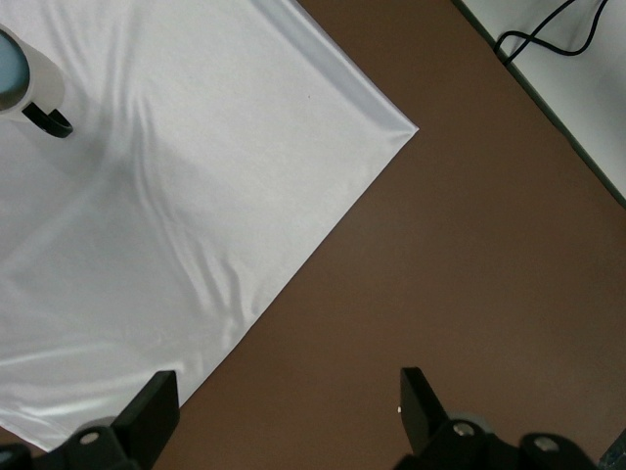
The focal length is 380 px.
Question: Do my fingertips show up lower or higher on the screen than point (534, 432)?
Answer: higher

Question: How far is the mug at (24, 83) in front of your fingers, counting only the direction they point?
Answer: approximately 24.5cm

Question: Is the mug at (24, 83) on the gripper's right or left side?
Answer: left

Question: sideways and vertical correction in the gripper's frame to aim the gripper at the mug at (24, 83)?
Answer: 28.3cm left, then 18.9cm up

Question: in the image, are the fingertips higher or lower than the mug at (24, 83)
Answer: lower

